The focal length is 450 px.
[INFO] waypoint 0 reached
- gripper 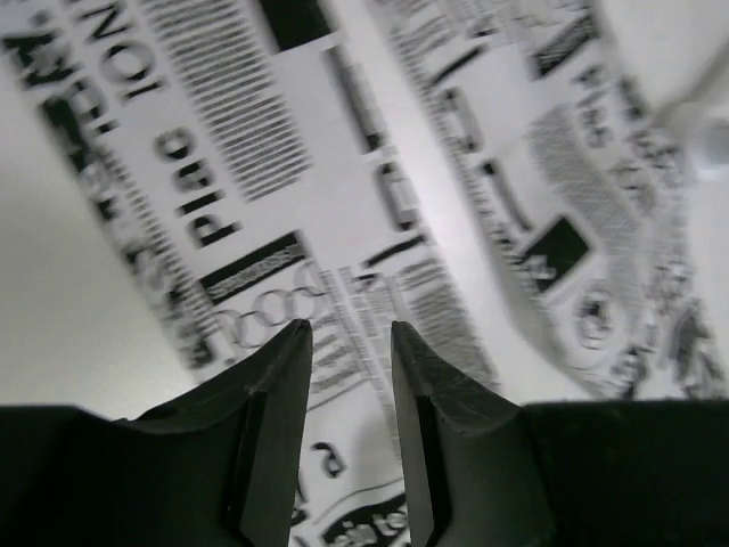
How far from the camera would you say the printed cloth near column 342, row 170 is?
Around 22.7 centimetres.
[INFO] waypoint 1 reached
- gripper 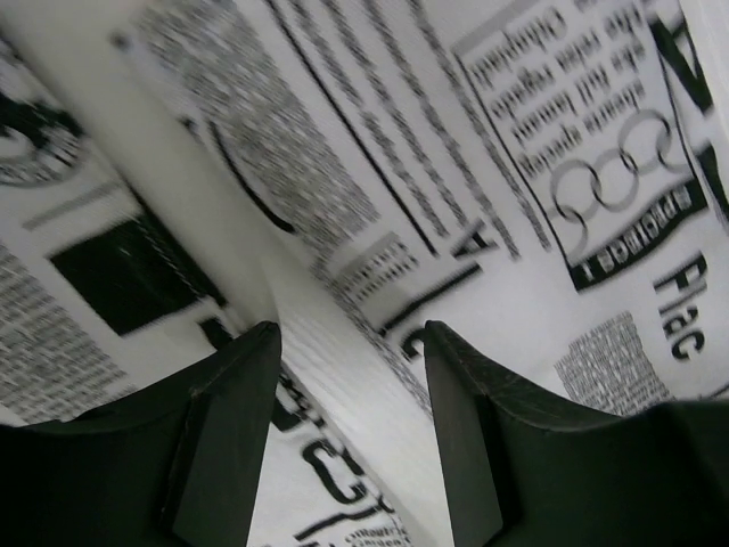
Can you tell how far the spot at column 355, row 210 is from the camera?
Around 13.7 centimetres.
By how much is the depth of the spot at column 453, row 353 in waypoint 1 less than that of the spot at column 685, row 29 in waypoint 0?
19.5 centimetres.
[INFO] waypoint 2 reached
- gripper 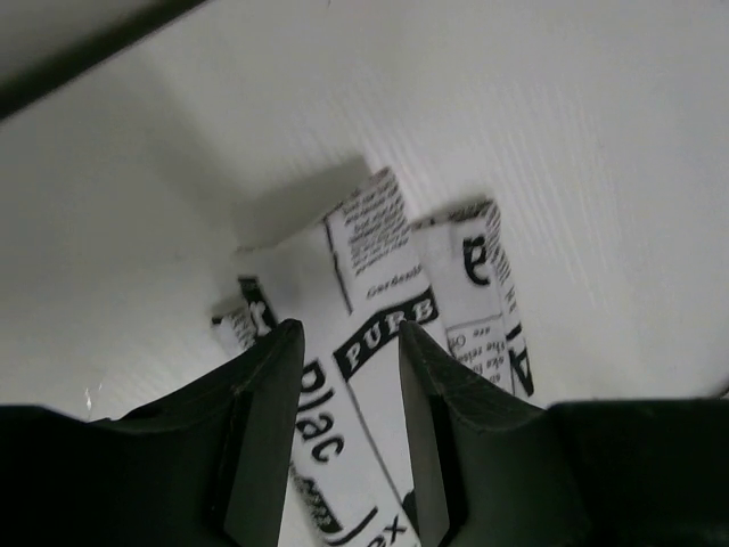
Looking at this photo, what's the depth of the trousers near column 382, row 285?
Around 17.8 centimetres.
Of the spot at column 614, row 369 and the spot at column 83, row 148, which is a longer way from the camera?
The spot at column 614, row 369.
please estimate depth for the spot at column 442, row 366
Around 9.9 centimetres.
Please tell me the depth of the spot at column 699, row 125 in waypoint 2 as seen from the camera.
Around 22.4 centimetres.
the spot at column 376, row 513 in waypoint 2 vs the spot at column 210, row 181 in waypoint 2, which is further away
The spot at column 376, row 513 in waypoint 2.
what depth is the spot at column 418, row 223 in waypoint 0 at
Around 25.2 centimetres.
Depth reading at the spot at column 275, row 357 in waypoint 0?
Around 10.6 centimetres.
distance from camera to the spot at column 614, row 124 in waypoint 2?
Around 20.6 centimetres.
